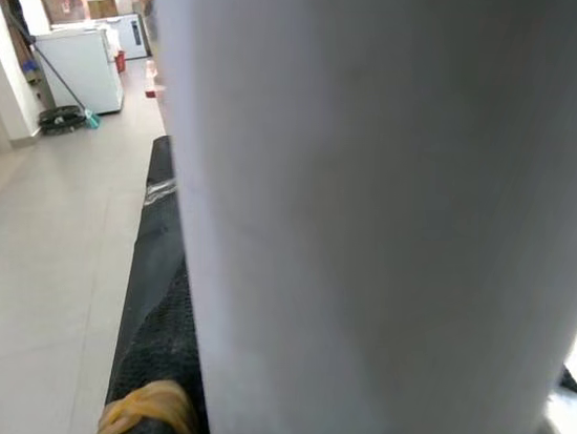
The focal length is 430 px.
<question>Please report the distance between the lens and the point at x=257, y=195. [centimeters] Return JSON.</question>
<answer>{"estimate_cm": 4.8}</answer>
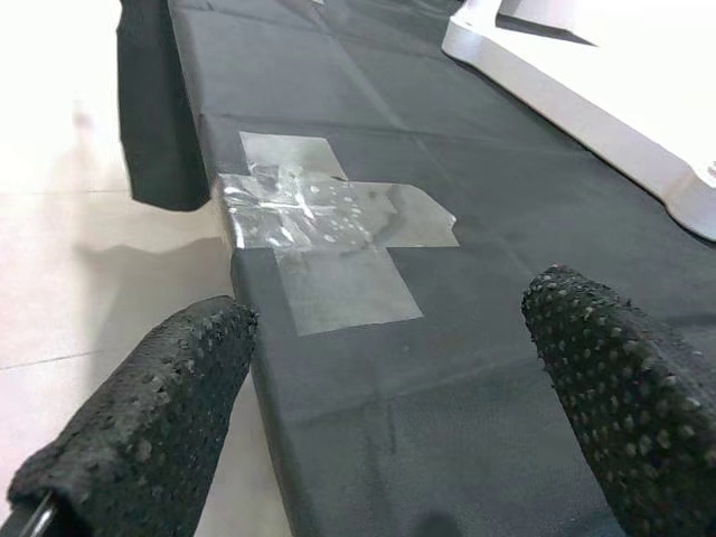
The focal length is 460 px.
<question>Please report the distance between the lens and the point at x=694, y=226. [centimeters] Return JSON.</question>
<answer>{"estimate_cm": 38.3}</answer>
